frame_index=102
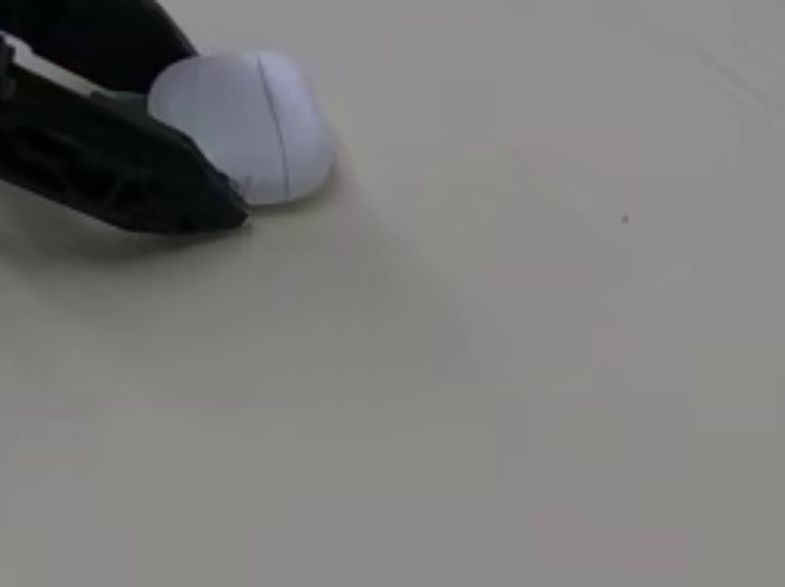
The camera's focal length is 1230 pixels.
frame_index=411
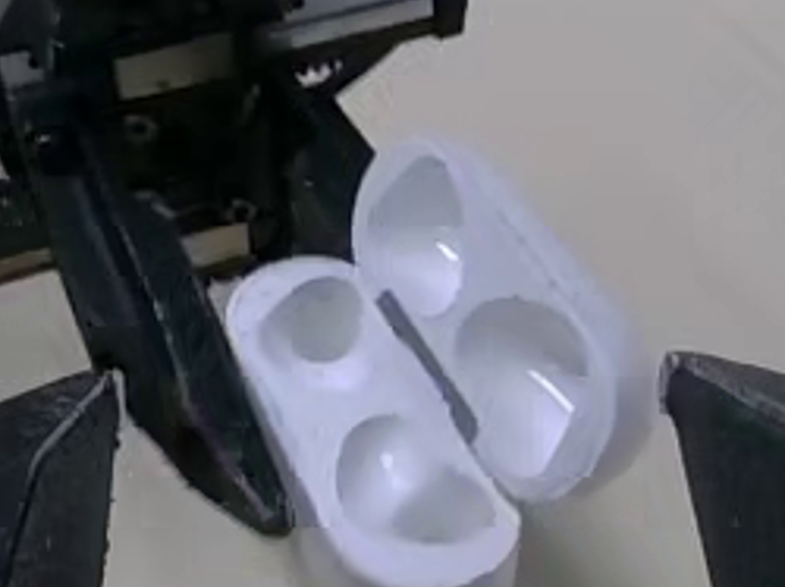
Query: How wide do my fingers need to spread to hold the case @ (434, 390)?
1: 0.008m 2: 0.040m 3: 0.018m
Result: 2: 0.040m
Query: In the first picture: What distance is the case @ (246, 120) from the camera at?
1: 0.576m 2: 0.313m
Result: 2: 0.313m
